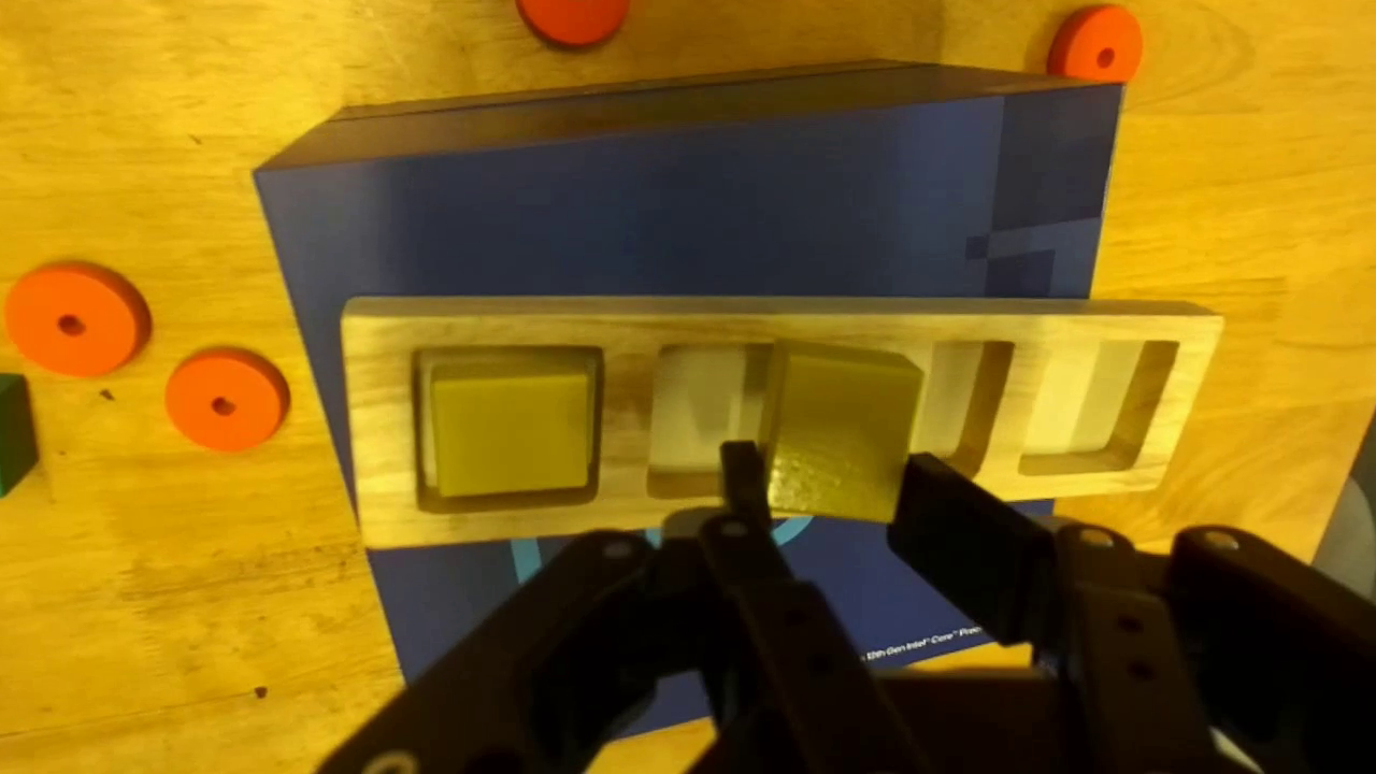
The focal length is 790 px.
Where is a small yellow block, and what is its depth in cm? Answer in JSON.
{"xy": [843, 390], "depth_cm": 15.6}
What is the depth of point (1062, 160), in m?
0.189
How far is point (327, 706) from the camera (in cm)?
34.6
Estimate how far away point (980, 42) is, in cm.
29.7
